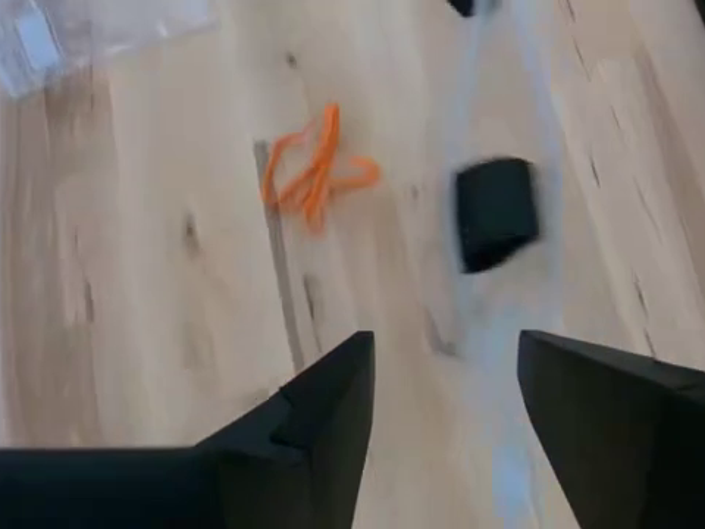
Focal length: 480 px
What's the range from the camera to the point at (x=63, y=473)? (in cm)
3.9 cm.

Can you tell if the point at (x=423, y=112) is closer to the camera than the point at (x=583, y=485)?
No.

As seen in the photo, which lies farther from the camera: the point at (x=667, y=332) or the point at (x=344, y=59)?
The point at (x=344, y=59).

